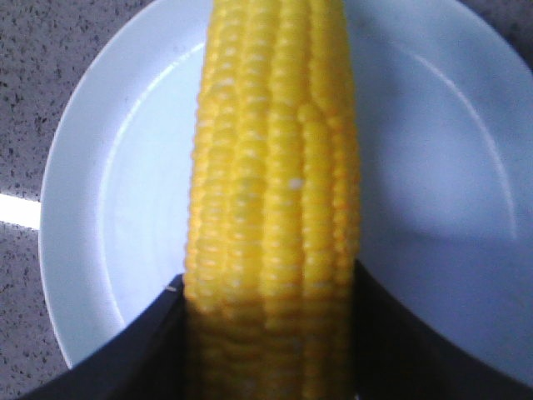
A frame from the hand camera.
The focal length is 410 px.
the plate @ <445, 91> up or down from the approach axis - up
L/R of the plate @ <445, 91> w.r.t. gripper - right
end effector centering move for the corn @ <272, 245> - left by 0.00 meters / up by 0.03 meters
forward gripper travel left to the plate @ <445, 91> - 0.04 meters
